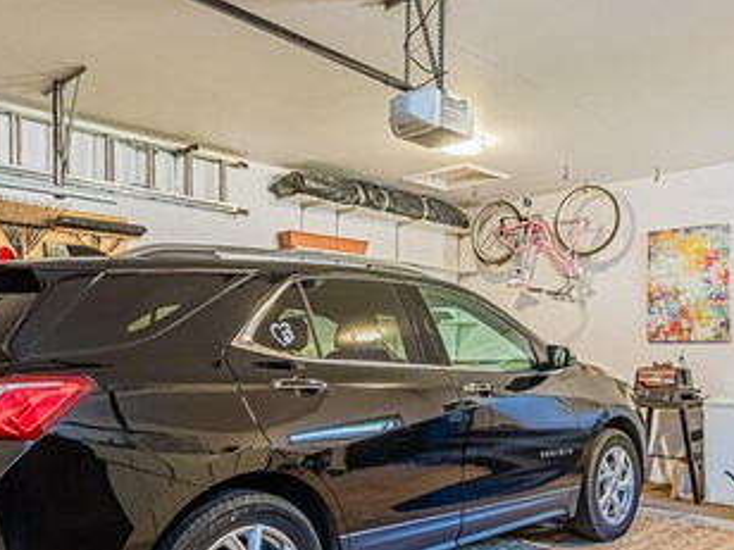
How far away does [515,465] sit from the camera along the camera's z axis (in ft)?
10.4

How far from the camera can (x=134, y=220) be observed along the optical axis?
17.7 ft

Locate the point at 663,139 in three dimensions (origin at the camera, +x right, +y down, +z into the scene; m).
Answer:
(2.30, -1.04, 5.15)

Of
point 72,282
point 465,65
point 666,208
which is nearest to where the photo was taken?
point 72,282

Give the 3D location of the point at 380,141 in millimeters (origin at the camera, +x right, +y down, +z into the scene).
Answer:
(132, -999, 5381)

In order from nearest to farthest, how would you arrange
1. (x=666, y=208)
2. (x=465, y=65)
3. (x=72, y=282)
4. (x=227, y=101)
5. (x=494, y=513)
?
(x=72, y=282), (x=494, y=513), (x=465, y=65), (x=227, y=101), (x=666, y=208)

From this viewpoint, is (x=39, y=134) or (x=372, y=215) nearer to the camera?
(x=39, y=134)

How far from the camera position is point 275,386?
2.41m

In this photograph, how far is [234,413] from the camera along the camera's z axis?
2283mm

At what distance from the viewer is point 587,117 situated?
471 cm

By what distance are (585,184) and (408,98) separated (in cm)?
374

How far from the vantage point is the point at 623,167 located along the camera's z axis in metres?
6.02

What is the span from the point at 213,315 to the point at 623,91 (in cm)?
305

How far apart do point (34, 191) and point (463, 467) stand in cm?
347

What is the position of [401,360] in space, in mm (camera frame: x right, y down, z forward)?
(156, 364, 2864)

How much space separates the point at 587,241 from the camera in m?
6.69

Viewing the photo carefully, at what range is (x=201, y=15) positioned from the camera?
3474mm

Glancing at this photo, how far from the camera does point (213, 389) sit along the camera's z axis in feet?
7.46

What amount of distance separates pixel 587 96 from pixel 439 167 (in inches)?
71.7

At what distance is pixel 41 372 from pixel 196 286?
559 millimetres

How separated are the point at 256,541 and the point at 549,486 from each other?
1692mm

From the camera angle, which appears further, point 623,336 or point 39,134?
point 623,336

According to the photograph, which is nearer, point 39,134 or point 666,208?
point 39,134
